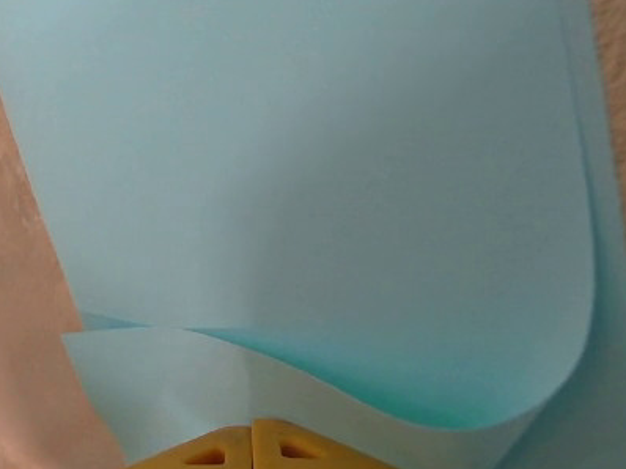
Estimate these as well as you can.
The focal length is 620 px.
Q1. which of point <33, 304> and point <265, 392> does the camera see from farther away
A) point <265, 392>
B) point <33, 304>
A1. B

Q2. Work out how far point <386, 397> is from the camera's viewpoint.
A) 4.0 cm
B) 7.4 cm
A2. B

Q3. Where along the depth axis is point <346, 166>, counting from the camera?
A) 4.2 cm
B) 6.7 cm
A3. B

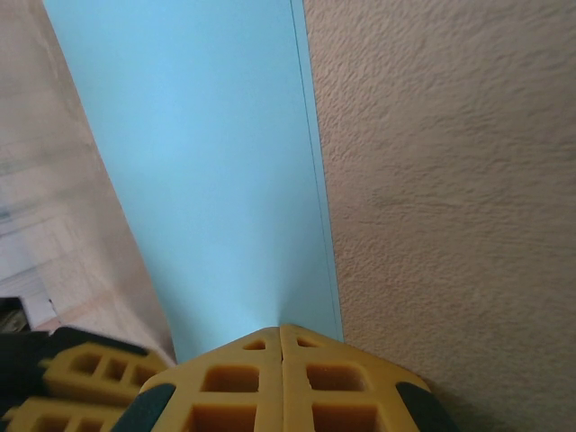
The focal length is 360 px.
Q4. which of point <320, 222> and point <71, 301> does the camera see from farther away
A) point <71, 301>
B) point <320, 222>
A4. A

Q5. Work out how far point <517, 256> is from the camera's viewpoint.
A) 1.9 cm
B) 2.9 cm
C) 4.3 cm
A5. C

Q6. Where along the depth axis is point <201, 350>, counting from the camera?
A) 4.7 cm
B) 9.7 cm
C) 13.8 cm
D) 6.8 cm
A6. C

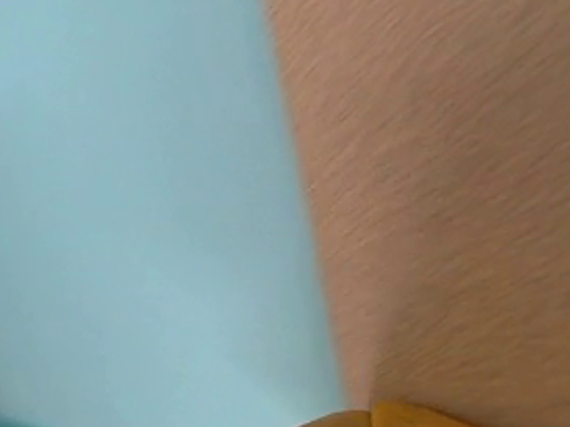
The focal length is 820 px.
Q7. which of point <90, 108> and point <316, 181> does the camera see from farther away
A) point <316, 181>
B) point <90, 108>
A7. B

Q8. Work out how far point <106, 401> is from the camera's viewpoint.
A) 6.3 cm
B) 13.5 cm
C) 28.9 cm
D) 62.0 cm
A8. B

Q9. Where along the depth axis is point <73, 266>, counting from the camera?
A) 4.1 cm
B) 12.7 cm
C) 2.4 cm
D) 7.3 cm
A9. B

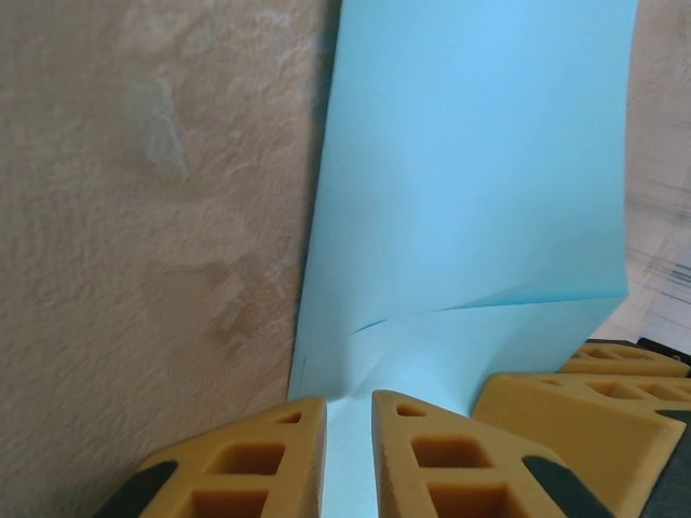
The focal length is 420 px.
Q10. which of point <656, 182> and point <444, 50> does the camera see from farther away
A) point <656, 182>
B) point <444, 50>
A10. A

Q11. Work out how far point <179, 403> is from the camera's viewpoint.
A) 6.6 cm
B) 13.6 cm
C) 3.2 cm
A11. A

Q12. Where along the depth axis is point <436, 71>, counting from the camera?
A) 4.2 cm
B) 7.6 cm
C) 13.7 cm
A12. B

